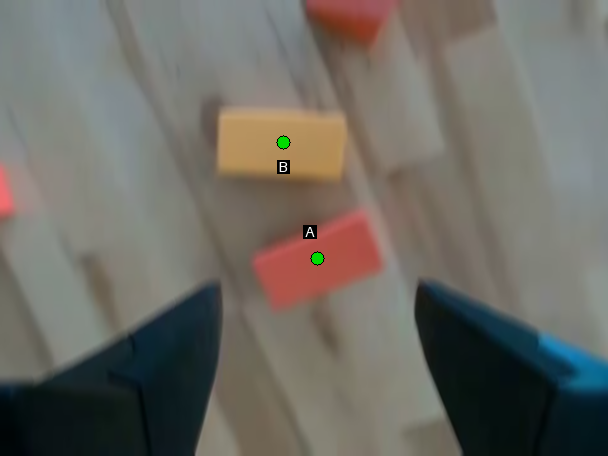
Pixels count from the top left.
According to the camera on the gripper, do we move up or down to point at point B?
up

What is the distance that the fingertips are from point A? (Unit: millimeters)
90

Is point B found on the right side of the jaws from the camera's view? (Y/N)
N

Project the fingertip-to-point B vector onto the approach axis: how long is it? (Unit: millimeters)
100

